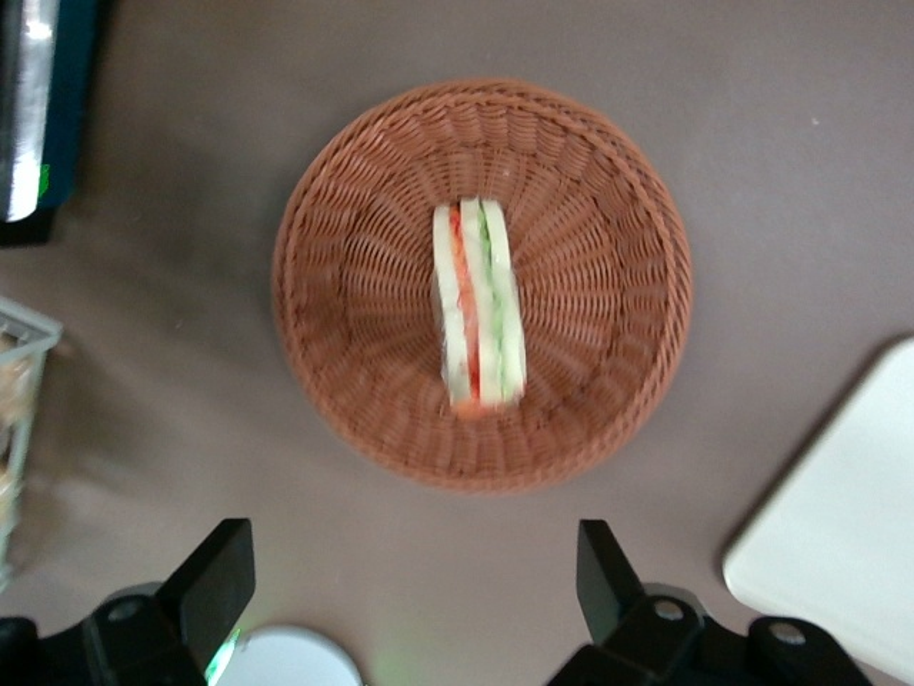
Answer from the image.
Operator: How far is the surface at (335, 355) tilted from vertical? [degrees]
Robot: 37 deg
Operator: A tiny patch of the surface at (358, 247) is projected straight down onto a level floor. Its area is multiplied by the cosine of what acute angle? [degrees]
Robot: 7 deg
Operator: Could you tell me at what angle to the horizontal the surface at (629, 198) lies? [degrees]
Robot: 65 deg
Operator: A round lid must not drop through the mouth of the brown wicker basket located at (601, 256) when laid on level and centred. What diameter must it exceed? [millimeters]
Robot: 274 mm
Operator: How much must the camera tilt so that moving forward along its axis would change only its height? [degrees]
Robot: 18 deg
